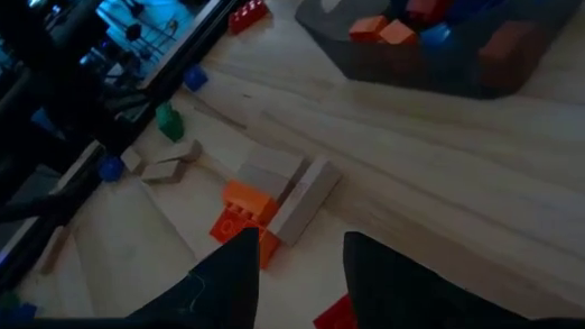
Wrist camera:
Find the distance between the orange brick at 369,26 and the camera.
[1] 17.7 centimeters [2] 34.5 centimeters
[2]
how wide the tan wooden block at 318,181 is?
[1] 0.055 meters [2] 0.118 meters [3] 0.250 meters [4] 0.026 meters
[4]
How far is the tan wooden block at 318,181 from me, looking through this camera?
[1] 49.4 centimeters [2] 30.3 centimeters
[2]
